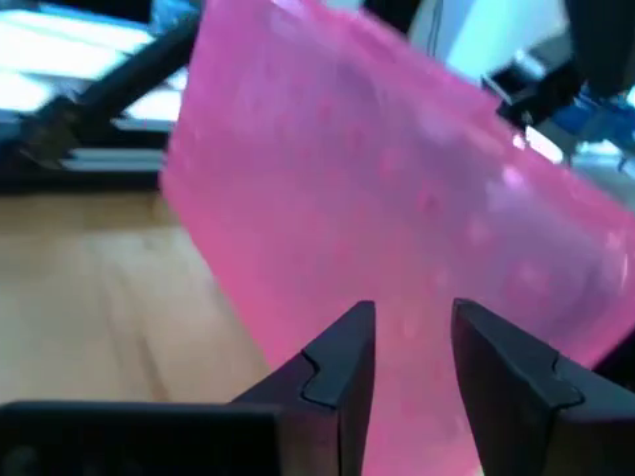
How far does point (x=192, y=259) lie from the point of view of this shot, in millimetres? No need to be exact. Just the number. Answer: 279
Camera distance of point (x=162, y=265), in millimetres? No need to be exact. Just the number. Answer: 267
Of point (x=176, y=250) and point (x=60, y=27), which has the smaller depth? Answer: point (x=176, y=250)
